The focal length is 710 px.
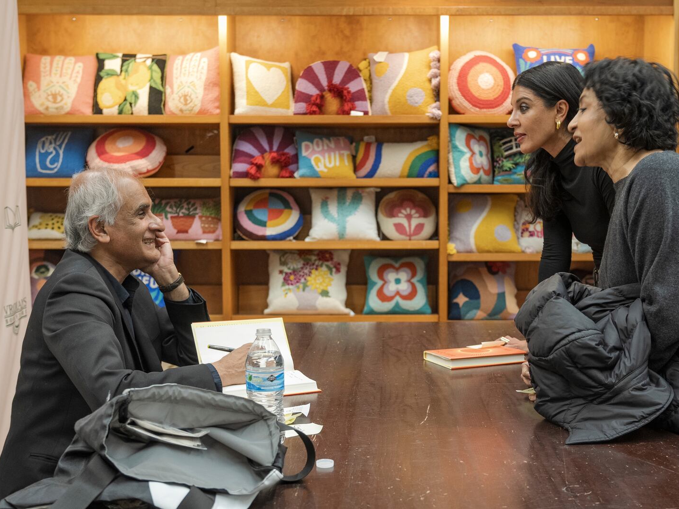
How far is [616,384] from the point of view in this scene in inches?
53.2

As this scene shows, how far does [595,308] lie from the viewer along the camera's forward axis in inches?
57.1

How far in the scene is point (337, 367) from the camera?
6.44 feet

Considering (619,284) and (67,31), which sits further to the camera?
(67,31)

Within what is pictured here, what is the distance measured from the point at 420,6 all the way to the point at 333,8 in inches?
17.6

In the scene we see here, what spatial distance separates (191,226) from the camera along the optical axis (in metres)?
3.88

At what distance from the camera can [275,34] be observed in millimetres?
4040

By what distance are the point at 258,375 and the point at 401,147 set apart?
2587mm

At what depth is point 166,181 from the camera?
12.4ft

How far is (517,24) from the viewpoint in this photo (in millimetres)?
4015

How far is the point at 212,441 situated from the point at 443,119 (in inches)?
112

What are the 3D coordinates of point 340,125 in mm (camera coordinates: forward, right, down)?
(3770, 8, -684)

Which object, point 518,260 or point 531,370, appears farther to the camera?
point 518,260

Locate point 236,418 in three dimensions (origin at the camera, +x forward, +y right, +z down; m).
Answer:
(1.16, -0.17, 0.27)

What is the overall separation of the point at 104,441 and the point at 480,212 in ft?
10.1

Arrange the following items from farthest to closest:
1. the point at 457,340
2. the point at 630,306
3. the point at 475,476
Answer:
the point at 457,340
the point at 630,306
the point at 475,476

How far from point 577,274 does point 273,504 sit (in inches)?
126

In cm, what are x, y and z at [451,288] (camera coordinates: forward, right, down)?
(394, 62, 19)

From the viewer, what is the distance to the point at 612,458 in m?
1.24

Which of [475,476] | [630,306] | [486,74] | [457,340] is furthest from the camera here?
[486,74]

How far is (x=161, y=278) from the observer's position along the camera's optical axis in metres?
2.02

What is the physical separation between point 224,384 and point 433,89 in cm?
259

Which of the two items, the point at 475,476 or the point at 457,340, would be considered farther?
the point at 457,340
